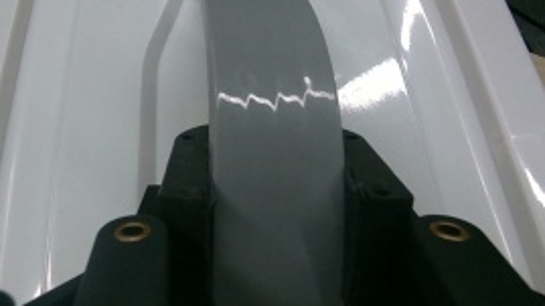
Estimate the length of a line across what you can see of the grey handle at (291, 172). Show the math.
True size ≈ 2.3 cm
Endpoints: (214, 175), (344, 170)
Size in the image = √((344 − 214)² + (175 − 170)²) = 130 px
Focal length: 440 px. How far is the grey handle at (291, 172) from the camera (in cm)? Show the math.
Distance = focal length × true size ÷ size in the image = 440 × 2.3 ÷ 130 = 7.8 cm
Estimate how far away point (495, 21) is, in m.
0.14
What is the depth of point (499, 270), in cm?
6.0
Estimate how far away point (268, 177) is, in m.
0.08
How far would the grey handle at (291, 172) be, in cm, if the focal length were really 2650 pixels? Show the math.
Distance = focal length × true size ÷ size in the image = 2650 × 2.3 ÷ 130 = 46.9 cm
